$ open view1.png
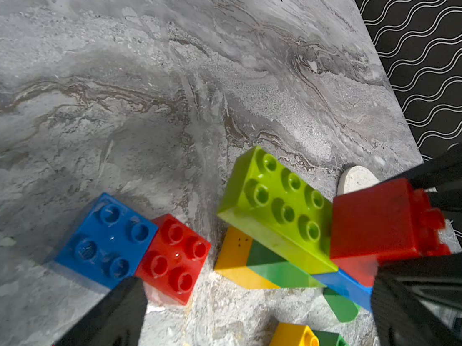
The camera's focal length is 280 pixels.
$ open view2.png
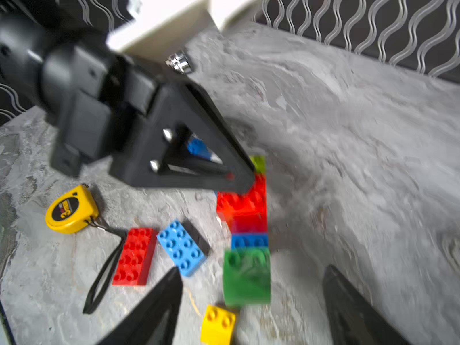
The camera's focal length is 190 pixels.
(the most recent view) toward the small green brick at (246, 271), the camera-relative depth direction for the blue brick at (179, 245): closer
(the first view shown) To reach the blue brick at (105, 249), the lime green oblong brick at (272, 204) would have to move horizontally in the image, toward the left.
